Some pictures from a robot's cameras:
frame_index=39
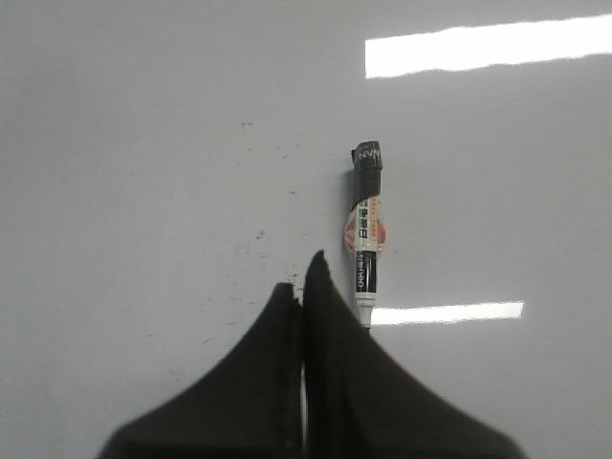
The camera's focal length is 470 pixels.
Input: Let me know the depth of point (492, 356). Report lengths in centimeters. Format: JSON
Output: {"value_cm": 32.3}
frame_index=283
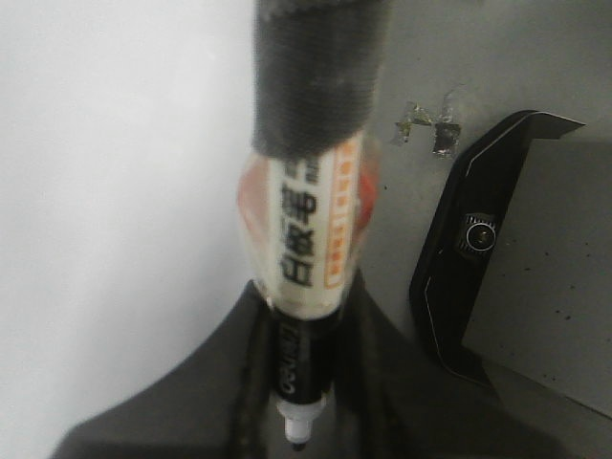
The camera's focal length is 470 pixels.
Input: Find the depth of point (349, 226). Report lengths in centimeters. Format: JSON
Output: {"value_cm": 8.9}
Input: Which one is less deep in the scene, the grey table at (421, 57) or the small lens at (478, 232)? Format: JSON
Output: {"value": "small lens"}
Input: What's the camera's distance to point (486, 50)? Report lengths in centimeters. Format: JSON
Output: {"value_cm": 99.4}
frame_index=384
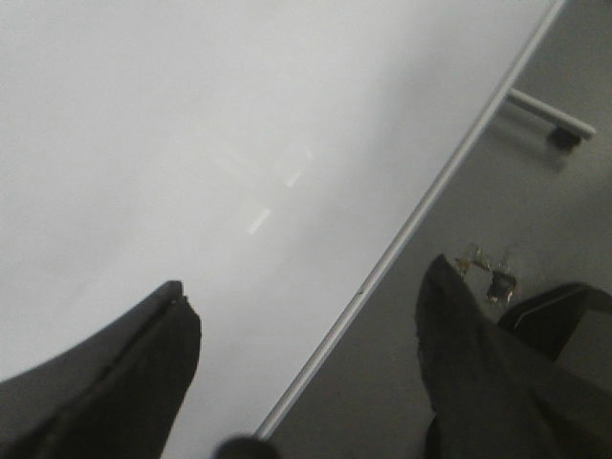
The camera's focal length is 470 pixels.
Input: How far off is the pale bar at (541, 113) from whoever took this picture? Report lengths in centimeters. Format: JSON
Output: {"value_cm": 115.7}
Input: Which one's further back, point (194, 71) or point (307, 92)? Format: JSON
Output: {"value": "point (307, 92)"}
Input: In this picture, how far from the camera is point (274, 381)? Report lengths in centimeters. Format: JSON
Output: {"value_cm": 40.8}
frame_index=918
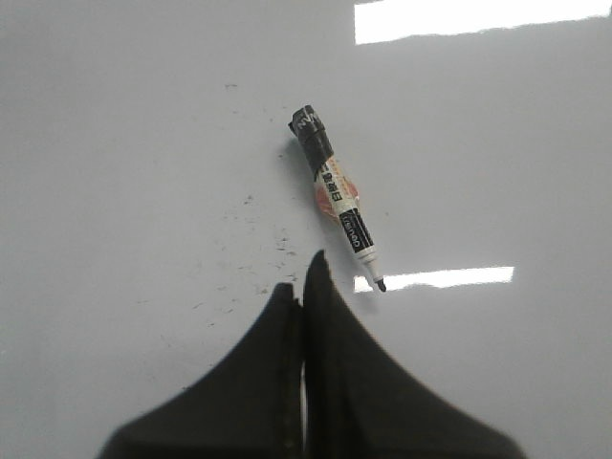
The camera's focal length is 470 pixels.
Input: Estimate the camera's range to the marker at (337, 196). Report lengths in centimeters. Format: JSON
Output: {"value_cm": 31.7}
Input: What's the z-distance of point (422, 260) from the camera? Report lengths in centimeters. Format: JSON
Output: {"value_cm": 33.3}
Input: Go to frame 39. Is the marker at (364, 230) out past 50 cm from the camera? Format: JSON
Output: {"value": false}
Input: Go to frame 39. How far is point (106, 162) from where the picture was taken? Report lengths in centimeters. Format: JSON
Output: {"value_cm": 37.2}
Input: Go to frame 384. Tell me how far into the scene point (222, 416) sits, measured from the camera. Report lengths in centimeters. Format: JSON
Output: {"value_cm": 38.5}
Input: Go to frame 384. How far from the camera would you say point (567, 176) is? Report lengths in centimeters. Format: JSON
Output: {"value_cm": 113.8}
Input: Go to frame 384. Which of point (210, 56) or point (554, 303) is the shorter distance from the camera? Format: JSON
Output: {"value": "point (210, 56)"}
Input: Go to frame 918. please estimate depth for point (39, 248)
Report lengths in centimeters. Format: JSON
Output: {"value_cm": 34.2}
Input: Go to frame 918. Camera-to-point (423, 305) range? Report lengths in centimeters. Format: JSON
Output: {"value_cm": 32.7}
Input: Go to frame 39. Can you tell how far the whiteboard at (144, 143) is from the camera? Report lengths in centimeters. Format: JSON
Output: {"value_cm": 37.6}
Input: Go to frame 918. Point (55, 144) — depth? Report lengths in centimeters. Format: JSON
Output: {"value_cm": 35.8}
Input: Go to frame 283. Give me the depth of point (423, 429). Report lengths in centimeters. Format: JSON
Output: {"value_cm": 6.2}
